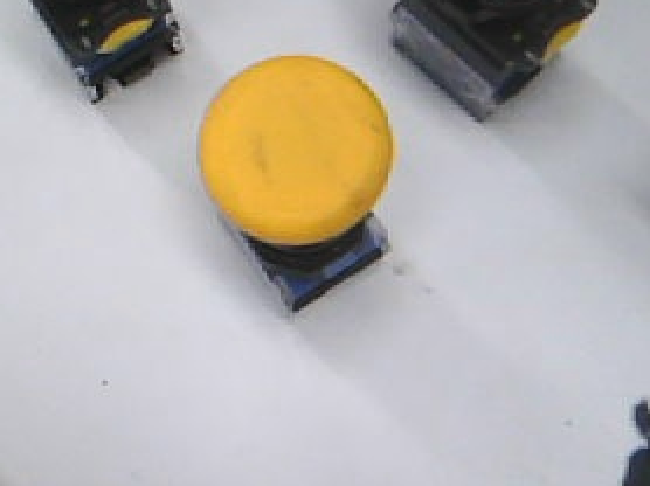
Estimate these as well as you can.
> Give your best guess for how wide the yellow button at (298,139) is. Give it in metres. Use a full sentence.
The yellow button at (298,139) is roughly 0.037m across.
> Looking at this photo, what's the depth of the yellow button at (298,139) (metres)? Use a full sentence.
In this image, the depth of the yellow button at (298,139) is roughly 0.220m.
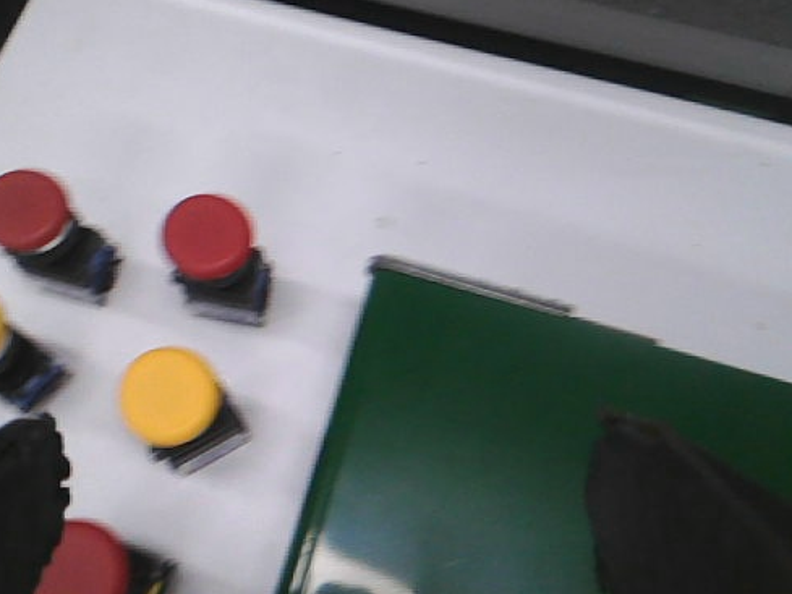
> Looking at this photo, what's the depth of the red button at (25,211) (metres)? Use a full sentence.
In this image, the depth of the red button at (25,211) is roughly 0.324m.
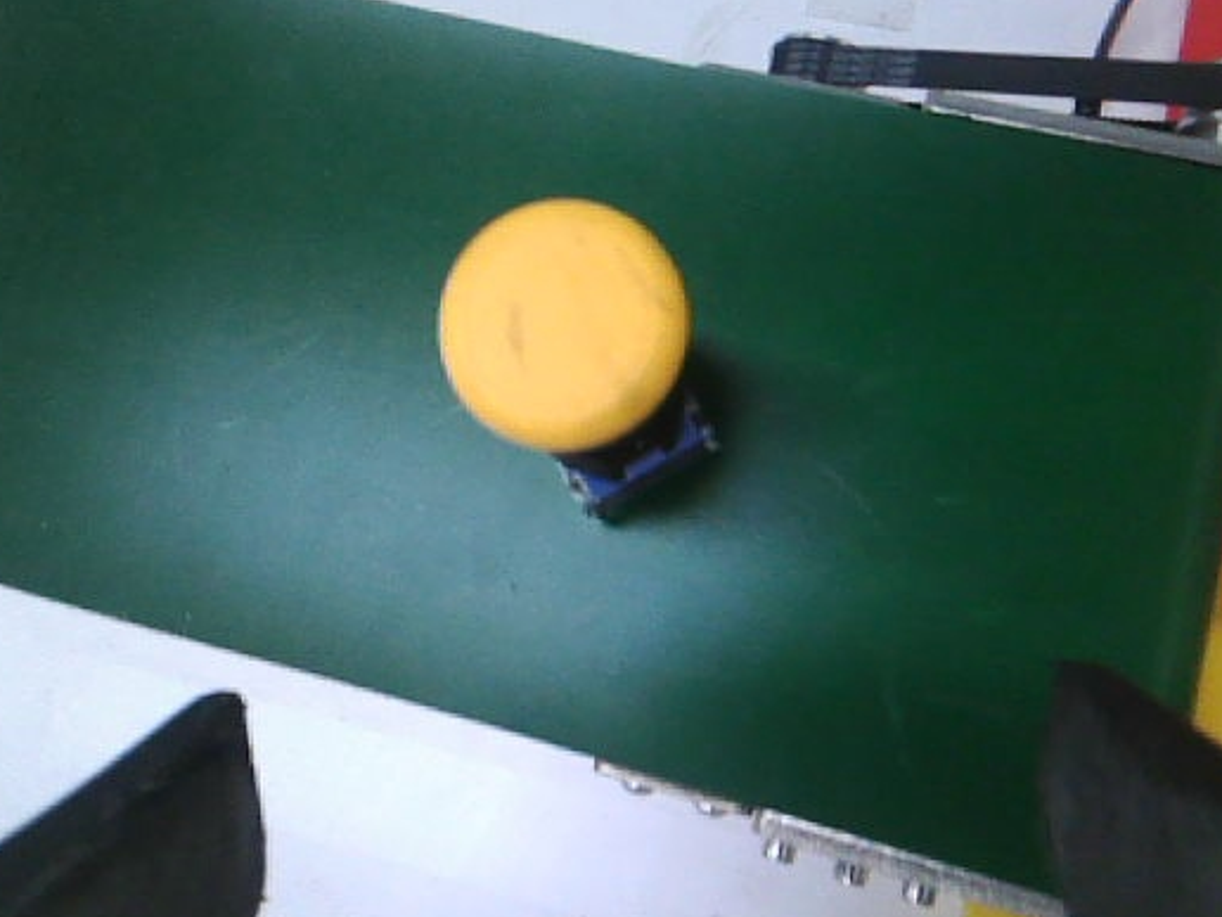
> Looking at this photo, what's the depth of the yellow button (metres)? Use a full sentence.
In this image, the depth of the yellow button is roughly 0.168m.
